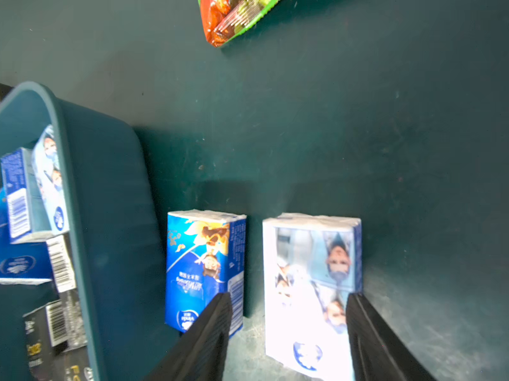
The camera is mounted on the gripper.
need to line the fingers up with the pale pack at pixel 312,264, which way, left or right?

Right

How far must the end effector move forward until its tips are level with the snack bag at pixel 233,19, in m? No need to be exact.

Approx. 0.12 m

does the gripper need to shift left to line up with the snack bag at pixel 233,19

Yes

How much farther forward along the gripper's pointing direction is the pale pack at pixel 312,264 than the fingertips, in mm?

Approx. 17 mm

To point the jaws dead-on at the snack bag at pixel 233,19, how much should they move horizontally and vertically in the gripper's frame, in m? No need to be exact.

Left: 0.03 m, up: 0.12 m

